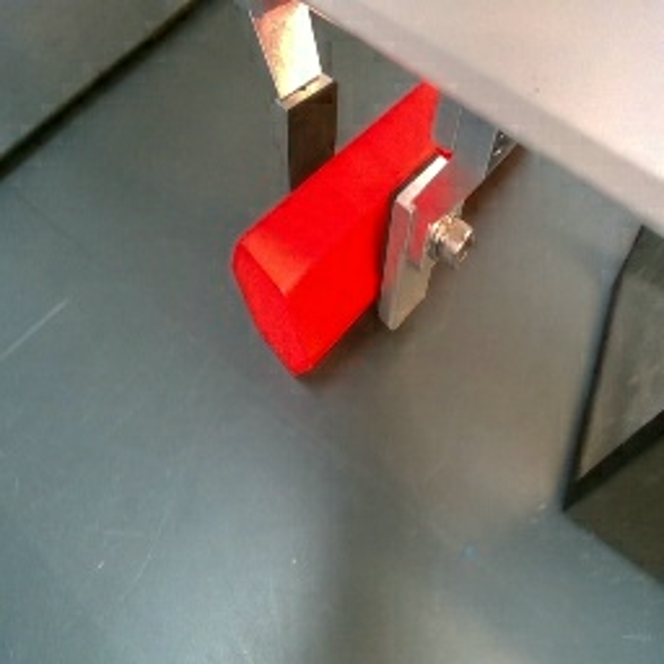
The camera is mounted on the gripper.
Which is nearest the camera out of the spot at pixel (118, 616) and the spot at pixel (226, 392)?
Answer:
the spot at pixel (118, 616)
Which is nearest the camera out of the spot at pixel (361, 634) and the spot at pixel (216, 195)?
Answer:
the spot at pixel (361, 634)
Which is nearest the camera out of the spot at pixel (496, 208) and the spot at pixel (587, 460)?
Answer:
the spot at pixel (587, 460)
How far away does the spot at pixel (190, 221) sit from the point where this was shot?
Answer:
17.5 cm
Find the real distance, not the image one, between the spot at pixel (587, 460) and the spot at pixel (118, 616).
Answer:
14.2 cm
